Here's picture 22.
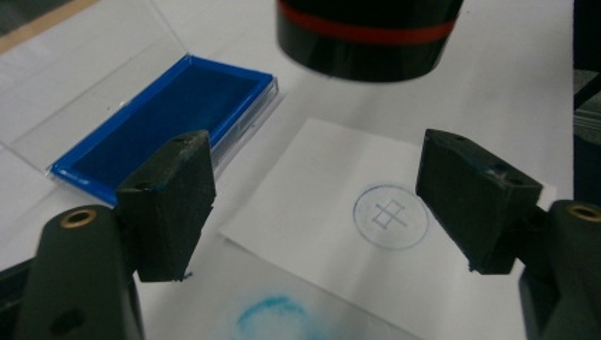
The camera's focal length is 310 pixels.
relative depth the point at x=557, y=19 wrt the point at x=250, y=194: 8.7 cm.
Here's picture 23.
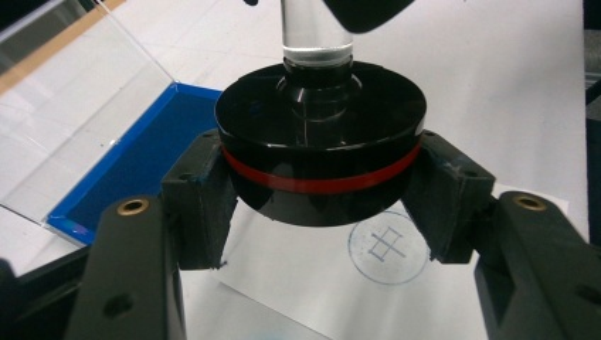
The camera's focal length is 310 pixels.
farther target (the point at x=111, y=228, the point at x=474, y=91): The point at x=474, y=91.
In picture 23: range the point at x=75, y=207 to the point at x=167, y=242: 17.4 cm.
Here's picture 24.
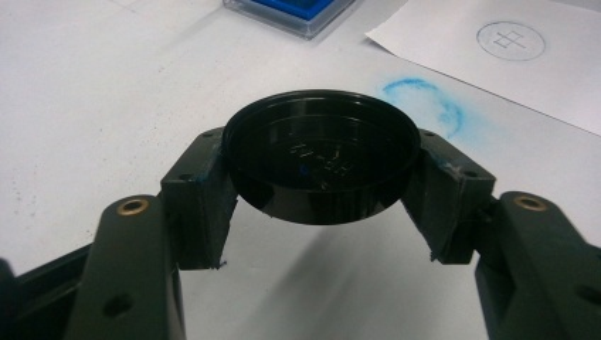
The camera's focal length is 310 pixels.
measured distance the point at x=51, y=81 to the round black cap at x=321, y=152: 22.1 cm.
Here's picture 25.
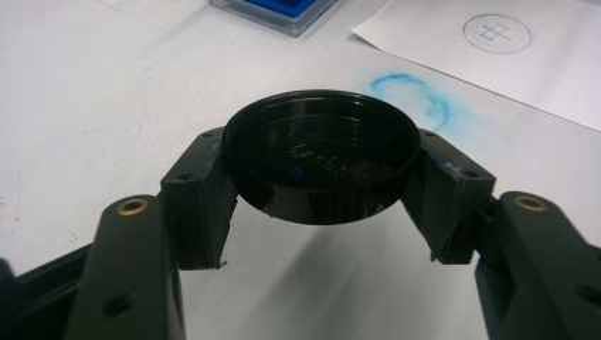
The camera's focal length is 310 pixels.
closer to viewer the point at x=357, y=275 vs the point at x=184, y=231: The point at x=184, y=231.
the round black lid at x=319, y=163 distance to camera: 9.2 cm.
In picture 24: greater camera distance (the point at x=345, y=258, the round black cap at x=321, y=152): The point at x=345, y=258.
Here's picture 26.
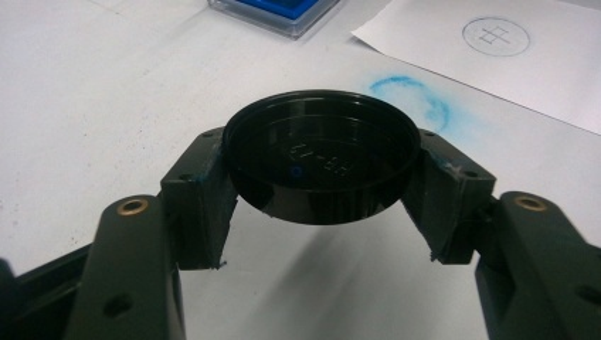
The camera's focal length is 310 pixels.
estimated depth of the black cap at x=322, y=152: 9.5 cm.
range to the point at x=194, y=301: 12.6 cm.
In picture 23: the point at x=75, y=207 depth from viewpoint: 19.3 cm.
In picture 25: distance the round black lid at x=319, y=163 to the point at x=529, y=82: 15.3 cm.
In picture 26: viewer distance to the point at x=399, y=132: 8.8 cm.
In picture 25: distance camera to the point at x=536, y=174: 14.2 cm.
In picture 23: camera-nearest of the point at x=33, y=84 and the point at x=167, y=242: The point at x=167, y=242.
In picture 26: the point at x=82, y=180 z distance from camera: 16.3 cm.
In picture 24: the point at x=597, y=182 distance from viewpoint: 14.0 cm.
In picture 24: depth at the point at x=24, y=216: 15.4 cm.
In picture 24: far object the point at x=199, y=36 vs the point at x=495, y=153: The point at x=199, y=36.
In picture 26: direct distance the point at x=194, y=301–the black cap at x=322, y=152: 8.4 cm.
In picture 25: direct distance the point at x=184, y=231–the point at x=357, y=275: 8.0 cm.
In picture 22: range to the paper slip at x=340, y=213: 17.0 cm.
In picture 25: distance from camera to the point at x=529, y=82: 17.1 cm.
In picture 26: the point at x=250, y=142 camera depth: 9.2 cm.
